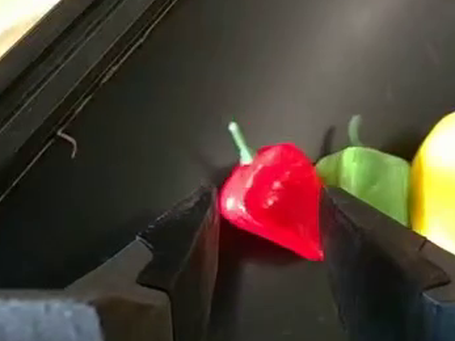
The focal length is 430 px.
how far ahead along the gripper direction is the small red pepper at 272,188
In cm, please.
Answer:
0.7
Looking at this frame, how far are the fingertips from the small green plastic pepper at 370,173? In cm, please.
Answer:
3.5
